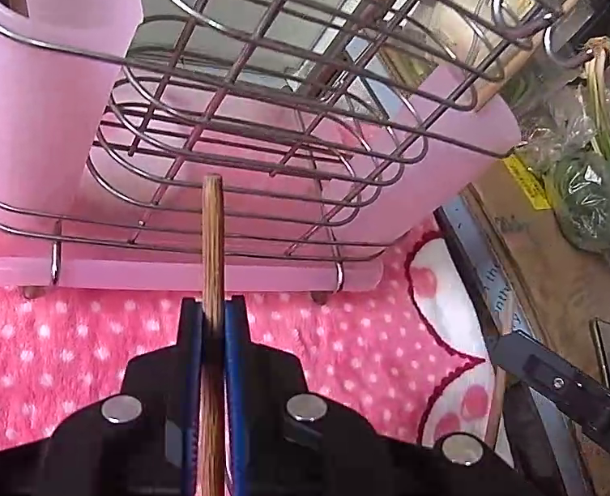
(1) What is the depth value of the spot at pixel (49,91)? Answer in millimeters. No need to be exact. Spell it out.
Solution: one hundred forty-four millimetres
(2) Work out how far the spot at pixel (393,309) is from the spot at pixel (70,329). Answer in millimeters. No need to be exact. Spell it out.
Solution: two hundred forty-two millimetres
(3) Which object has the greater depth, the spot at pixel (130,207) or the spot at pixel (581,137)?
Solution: the spot at pixel (581,137)
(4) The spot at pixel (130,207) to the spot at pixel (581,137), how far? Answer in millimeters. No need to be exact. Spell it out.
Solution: five hundred forty-eight millimetres
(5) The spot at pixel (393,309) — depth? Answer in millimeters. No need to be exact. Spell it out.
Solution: three hundred eighty-nine millimetres
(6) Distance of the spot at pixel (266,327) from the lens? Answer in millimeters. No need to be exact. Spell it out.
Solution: three hundred seventeen millimetres
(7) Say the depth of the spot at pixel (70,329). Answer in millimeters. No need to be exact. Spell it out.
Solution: two hundred forty-four millimetres
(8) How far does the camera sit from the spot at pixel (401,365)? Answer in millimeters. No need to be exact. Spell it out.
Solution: three hundred sixty-two millimetres
